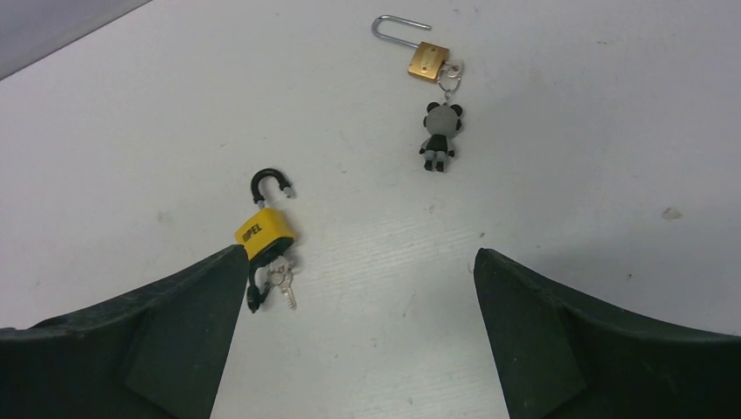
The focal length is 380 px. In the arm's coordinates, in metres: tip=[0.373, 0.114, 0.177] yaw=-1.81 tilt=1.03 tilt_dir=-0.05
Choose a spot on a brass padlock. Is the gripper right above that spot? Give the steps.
Brass padlock: pixel (431, 54)
Going straight down, the gripper lands at: (426, 256)
Error right in the picture ≈ 0.009 m
Error up in the picture ≈ 0.172 m
Picture right, in the arm's axes = (cos(yaw), sin(yaw)) = (cos(-1.81), sin(-1.81)) = (-0.237, -0.972)
Picture up, in the arm's axes = (-sin(yaw), cos(yaw)) = (0.972, -0.237)
Move = error right × picture right + error up × picture up = 0.009 × (-0.237, -0.972) + 0.172 × (0.972, -0.237) = (0.165, -0.050) m
Target = tip + move = (0.373, 0.114) + (0.165, -0.050) = (0.538, 0.064) m
Distance to move = √(0.165² + (-0.050)²) = 0.172 m
Lined up (within 0.02 m)? 0.172 ≥ 0.02, so no
